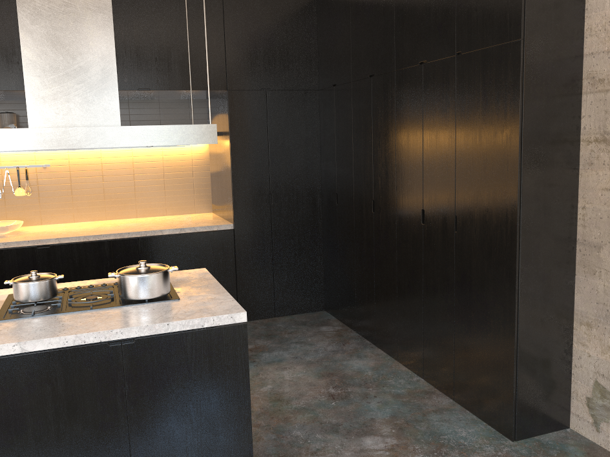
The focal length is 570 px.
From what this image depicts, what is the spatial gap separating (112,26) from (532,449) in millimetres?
3017

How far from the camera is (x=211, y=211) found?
626 cm

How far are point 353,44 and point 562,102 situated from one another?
6.85 feet

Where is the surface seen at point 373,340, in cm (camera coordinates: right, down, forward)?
(57, 93, 479)

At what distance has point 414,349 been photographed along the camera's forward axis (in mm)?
4156

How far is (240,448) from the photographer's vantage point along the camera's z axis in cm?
265

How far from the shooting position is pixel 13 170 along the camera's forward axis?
5.53 metres

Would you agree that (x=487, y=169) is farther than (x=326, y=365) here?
No

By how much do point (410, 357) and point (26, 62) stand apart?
3.14 meters

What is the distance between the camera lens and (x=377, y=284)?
4.63 metres

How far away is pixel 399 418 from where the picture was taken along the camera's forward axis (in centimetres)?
352

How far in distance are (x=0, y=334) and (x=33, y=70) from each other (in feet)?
3.65

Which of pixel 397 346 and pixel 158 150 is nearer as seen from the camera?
pixel 397 346

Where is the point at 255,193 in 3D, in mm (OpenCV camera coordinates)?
(-463, -330, 5357)

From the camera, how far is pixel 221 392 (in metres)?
2.58

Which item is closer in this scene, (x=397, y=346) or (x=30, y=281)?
(x=30, y=281)

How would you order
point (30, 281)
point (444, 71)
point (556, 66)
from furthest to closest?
point (444, 71), point (556, 66), point (30, 281)

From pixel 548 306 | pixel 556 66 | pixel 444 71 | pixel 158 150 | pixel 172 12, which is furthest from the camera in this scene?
pixel 158 150

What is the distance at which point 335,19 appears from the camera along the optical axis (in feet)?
16.3

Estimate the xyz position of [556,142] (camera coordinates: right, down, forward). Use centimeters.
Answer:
(133, -45, 305)

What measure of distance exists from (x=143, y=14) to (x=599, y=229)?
3868 millimetres

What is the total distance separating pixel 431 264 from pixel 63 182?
12.5 feet

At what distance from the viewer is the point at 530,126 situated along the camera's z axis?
298 cm
